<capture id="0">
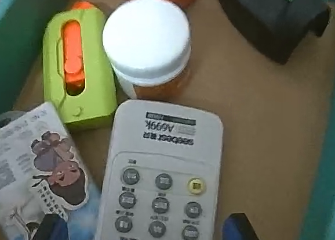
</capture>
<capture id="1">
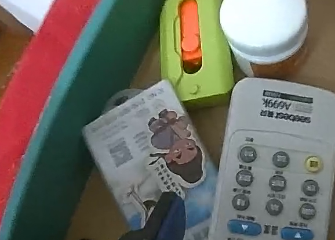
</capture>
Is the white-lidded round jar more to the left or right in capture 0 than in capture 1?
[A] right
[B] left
B
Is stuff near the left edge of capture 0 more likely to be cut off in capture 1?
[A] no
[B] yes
A
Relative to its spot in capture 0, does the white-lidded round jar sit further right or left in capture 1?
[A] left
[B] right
B
